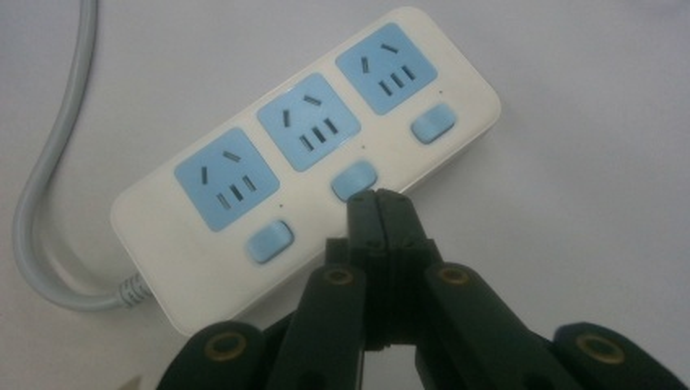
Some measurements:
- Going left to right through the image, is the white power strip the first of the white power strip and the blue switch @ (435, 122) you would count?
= yes
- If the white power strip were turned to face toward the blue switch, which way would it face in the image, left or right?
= right
